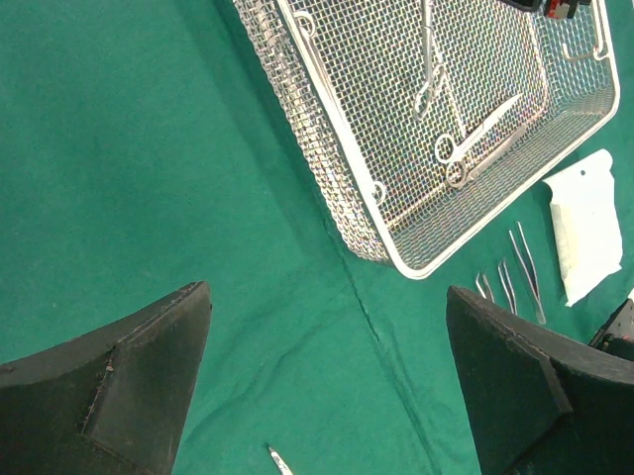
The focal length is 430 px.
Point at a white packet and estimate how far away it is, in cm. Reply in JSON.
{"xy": [585, 225], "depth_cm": 48.5}
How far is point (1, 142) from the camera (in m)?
0.23
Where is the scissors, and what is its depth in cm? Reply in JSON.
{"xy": [461, 148], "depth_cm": 40.5}
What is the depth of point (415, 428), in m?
0.41
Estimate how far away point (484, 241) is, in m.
0.44
